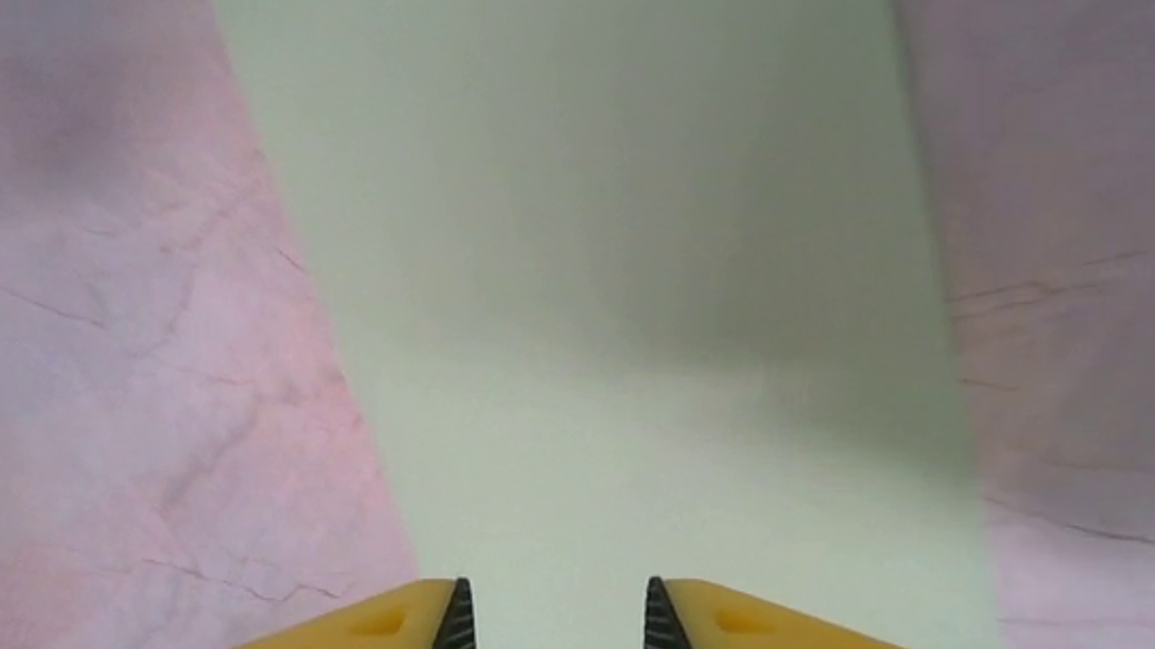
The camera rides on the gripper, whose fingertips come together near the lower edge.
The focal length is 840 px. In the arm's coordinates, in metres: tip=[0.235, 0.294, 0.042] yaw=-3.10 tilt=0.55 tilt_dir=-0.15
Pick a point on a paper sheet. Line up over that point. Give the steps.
Paper sheet: at (566, 58)
Where the gripper would land: (685, 468)
Gap right in the image ≈ -0.020 m
Gap up in the image ≈ 0.058 m
Image right, in the arm's axes = (cos(yaw), sin(yaw)) = (cos(-3.10), sin(-3.10)) = (-0.999, -0.042)
Image up, in the arm's axes = (-sin(yaw), cos(yaw)) = (0.042, -0.999)
Move = gap right × image right + gap up × image up = -0.020 × (-0.999, -0.042) + 0.058 × (0.042, -0.999) = (0.022, -0.057) m
New position = tip + move = (0.235, 0.294) + (0.022, -0.057) = (0.257, 0.237) m
Distance to move = √(0.022² + (-0.057)²) = 0.061 m
Lined up before moving (within 0.02 m)? 0.061 ≥ 0.02, so no
